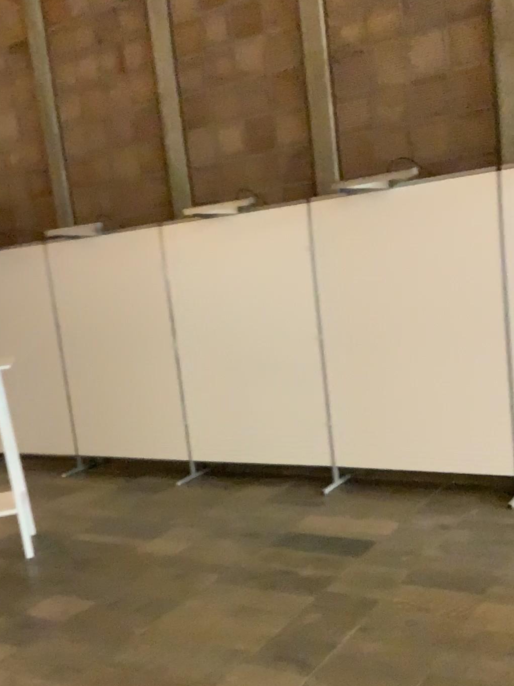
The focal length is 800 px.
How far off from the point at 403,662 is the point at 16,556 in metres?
2.59

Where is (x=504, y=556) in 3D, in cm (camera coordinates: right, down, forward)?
(123, 106, 395)

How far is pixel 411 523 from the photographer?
4.59m

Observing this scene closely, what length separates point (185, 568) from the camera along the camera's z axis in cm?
427

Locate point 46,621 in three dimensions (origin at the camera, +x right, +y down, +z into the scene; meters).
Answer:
(-1.02, 1.34, 3.79)

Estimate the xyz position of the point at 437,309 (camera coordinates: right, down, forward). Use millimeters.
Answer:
(1101, -206, 4956)

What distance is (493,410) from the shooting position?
483 centimetres

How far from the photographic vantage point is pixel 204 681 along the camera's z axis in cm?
308

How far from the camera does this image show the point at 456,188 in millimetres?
4814

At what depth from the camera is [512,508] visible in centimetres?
460

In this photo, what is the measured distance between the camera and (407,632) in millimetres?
3307

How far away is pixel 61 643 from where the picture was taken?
3.54 metres

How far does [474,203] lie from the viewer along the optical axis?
477 centimetres
